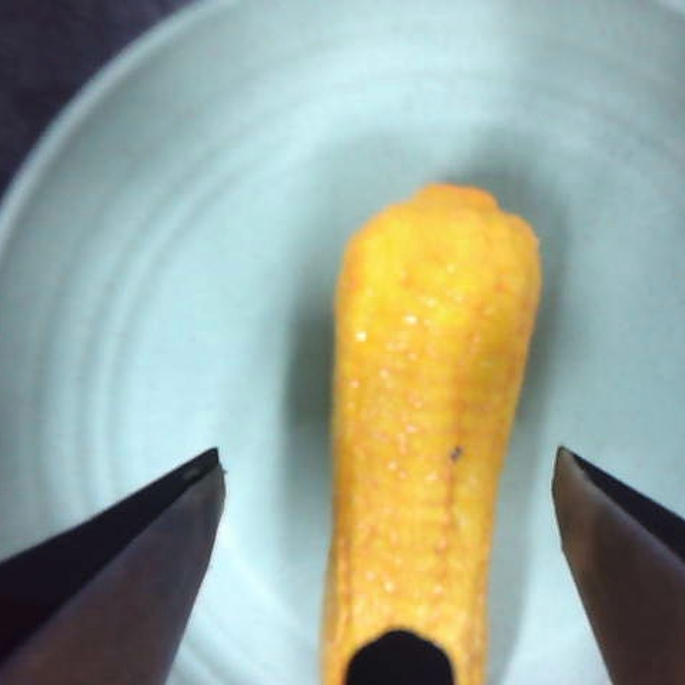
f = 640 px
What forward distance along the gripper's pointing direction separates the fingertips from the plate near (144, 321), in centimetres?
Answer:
3.1 centimetres
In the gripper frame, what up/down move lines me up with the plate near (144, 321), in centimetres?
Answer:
Up 2.1 centimetres
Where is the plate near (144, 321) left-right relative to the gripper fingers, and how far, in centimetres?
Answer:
Left 5.9 centimetres
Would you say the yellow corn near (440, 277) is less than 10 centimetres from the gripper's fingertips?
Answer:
Yes
